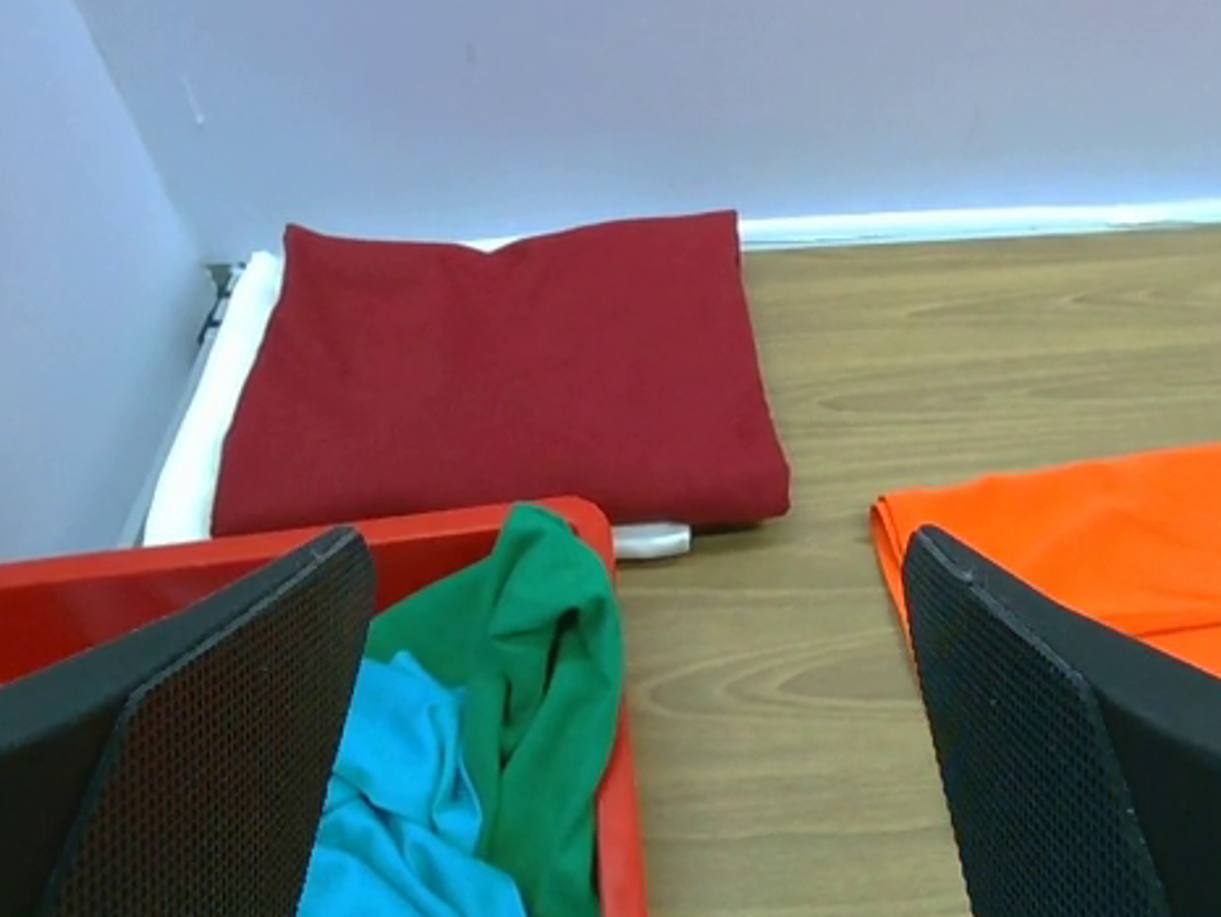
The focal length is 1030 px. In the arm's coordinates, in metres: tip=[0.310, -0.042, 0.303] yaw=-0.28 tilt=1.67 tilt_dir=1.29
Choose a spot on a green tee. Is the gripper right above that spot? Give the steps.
Green tee: at (525, 661)
Going straight down, the gripper lands: below the image
Offset right in the image ≈ -0.056 m
Offset up in the image ≈ 0.103 m
Image right, in the arm's axes = (cos(yaw), sin(yaw)) = (cos(-0.28), sin(-0.28)) = (0.961, -0.276)
Image up, in the arm's axes = (-sin(yaw), cos(yaw)) = (0.276, 0.961)
Move = offset right · image right + offset up · image up = -0.056 · (0.961, -0.276) + 0.103 · (0.276, 0.961) = (-0.025, 0.114) m
Target = tip + move = (0.310, -0.042) + (-0.025, 0.114) = (0.285, 0.072) m
Length of the move = √((-0.025)² + 0.114²) = 0.117 m
Lined up (within 0.02 m)? 0.117 ≥ 0.02, so no
